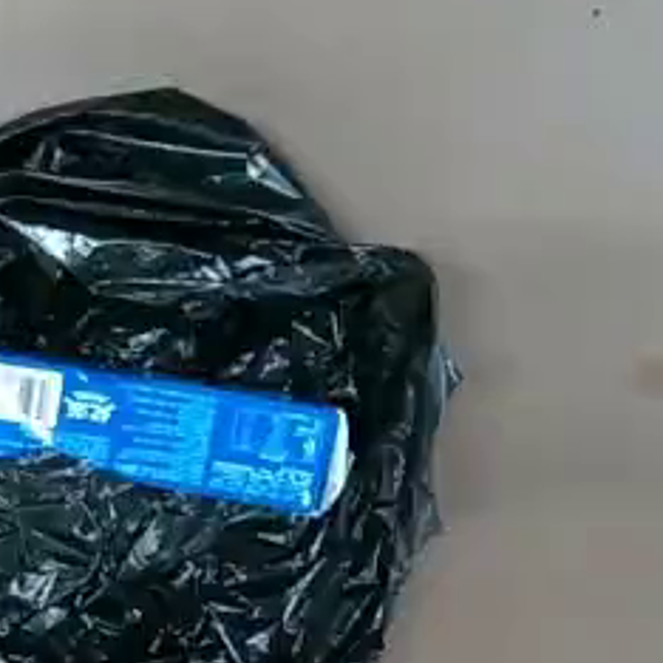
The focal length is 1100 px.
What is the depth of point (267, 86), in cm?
54.3
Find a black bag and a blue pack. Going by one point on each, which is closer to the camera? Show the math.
Black bag: at (143, 650), depth ≈ 62.8 cm
Blue pack: at (270, 451), depth ≈ 53.9 cm
Depths: 53.9 < 62.8
Closer to the camera: blue pack
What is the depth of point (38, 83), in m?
0.540
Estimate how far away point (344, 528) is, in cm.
59.5
